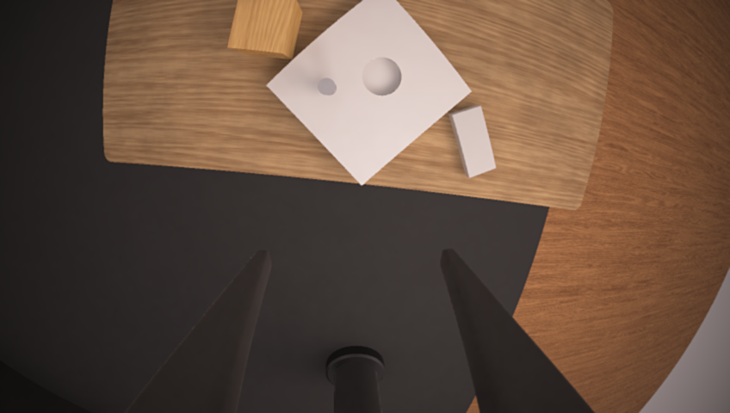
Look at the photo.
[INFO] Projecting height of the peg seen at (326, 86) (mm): 54
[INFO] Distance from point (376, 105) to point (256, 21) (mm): 141
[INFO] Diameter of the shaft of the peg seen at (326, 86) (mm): 14
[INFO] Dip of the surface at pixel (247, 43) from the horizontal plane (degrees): 0
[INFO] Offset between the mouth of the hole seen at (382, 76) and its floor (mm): 10
